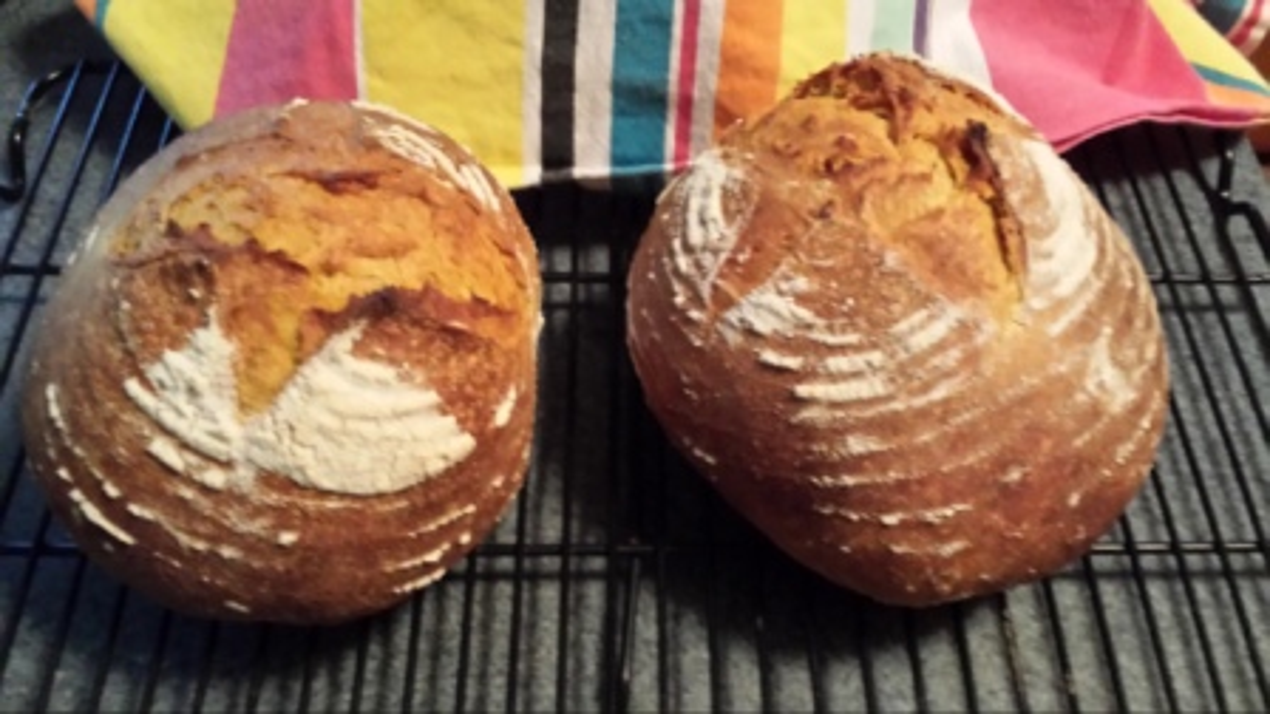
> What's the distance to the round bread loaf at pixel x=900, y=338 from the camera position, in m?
0.73 meters.
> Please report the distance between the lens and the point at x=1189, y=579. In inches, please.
31 inches.
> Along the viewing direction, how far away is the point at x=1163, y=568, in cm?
80 centimeters.
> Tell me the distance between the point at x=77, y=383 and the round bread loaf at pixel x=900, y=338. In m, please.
0.28 meters.
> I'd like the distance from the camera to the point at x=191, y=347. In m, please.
0.71 meters.
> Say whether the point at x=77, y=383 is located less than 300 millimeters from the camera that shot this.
No.
